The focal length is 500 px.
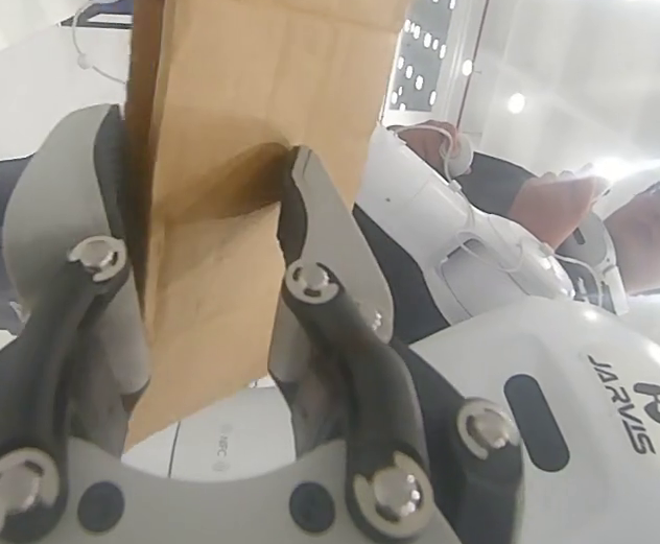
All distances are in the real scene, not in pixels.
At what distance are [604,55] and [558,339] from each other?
6.715 metres

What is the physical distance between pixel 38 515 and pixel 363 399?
4.3 cm

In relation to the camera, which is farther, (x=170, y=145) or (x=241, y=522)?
(x=170, y=145)

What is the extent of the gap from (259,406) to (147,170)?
0.389m

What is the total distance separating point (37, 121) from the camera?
1720mm

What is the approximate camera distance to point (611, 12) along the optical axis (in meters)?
5.789

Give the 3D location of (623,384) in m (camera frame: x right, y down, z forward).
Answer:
(0.193, 0.072, 0.396)

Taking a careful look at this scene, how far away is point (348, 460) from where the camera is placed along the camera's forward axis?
72 mm

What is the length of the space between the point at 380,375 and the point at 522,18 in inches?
321.25

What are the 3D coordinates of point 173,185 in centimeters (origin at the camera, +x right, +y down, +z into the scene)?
(-3.4, -1.8, 10.6)

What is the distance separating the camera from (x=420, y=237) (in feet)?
2.011

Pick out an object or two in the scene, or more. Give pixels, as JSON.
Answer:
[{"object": "carton", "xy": [265, 28]}]

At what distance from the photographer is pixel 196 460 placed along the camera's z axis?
0.413 metres

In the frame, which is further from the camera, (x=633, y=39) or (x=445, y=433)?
(x=633, y=39)

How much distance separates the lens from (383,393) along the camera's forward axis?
77mm

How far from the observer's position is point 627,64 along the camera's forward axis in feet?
18.745

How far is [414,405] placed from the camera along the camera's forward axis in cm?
7.8

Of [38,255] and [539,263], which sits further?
[539,263]
